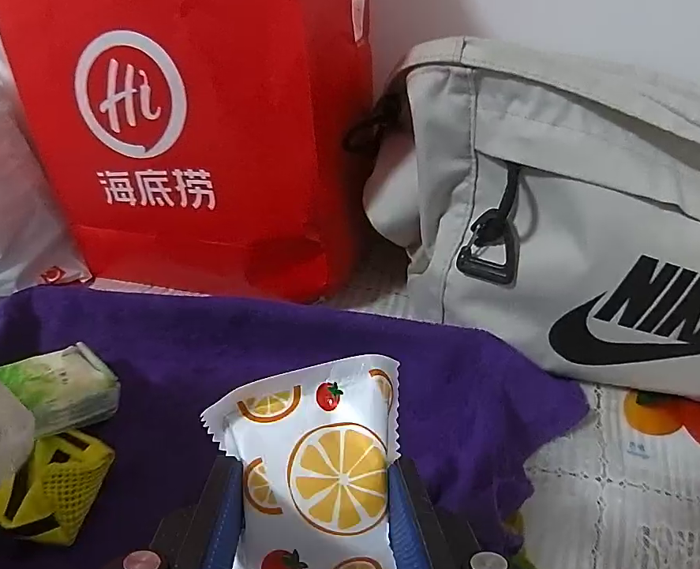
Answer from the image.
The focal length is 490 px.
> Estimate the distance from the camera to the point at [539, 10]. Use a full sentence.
The picture puts the point at [539, 10] at a depth of 0.284 m.
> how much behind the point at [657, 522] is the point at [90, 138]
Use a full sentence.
The front-to-back separation from the point at [657, 522] back to the point at [90, 138] is 0.082 m.
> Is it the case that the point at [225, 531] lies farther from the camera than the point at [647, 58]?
No.
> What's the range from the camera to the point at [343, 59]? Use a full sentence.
The distance between the lens and the point at [343, 59] is 0.266 m.
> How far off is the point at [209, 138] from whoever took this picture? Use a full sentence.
The camera is separated from the point at [209, 138] by 0.260 m.
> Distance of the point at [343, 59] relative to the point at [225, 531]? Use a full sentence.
Between the point at [225, 531] and the point at [343, 59], the distance is 0.258 m.
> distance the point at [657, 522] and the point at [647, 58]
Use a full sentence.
The estimated distance from the point at [647, 58] to the point at [657, 522] is 0.305 m.
